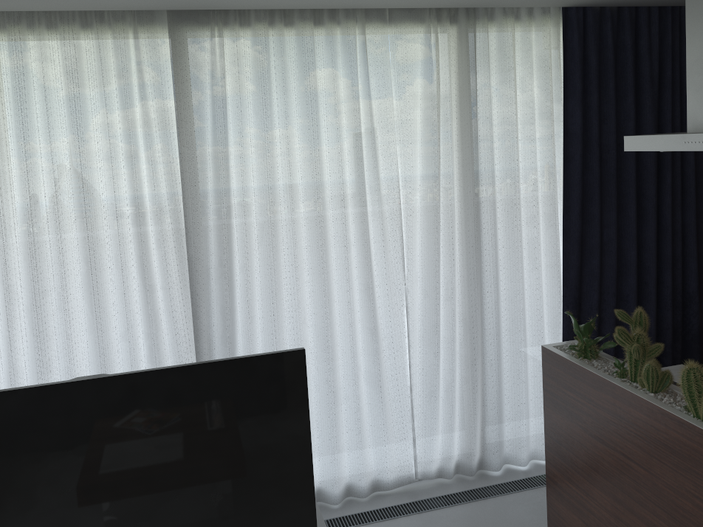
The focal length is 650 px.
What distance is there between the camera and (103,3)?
8.75 feet

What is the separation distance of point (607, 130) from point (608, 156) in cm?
14

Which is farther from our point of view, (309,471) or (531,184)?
(531,184)

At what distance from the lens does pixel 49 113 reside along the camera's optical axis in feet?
9.55

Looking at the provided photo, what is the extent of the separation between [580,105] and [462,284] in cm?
117

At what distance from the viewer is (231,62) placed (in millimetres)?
3081

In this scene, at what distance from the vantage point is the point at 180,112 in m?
3.04

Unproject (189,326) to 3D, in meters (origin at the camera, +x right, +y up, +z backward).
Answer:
(-0.80, -0.31, -3.25)

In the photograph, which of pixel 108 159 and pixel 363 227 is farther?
pixel 363 227

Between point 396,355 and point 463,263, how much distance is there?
62 centimetres

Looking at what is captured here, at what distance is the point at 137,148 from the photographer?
303 centimetres

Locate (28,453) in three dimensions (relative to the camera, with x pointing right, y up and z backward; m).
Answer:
(-0.89, -0.52, -1.83)

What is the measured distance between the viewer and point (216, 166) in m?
3.09

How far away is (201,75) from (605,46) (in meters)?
2.20

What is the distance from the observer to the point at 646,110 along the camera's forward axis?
11.9ft

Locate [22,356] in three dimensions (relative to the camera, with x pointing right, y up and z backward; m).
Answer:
(-1.55, -0.44, -3.10)

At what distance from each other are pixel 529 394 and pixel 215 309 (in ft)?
6.08

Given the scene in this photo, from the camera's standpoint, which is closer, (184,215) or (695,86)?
(695,86)

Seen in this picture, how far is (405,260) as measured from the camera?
3.47m

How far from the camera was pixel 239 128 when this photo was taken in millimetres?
3115

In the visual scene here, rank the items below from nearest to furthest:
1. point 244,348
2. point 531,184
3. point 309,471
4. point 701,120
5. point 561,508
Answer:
point 309,471 < point 701,120 < point 561,508 < point 244,348 < point 531,184

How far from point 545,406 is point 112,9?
2.60m

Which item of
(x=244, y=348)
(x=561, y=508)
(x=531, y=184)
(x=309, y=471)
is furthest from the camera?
(x=531, y=184)
